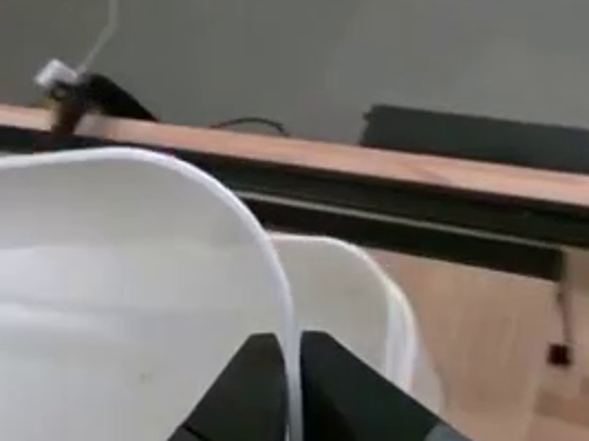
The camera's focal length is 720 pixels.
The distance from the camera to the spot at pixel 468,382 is 28 centimeters.
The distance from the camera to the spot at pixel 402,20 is 153 centimeters.
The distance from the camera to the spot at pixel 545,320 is 27 centimeters.
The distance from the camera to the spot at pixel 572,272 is 42 centimeters.
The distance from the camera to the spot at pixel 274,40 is 163 centimeters.
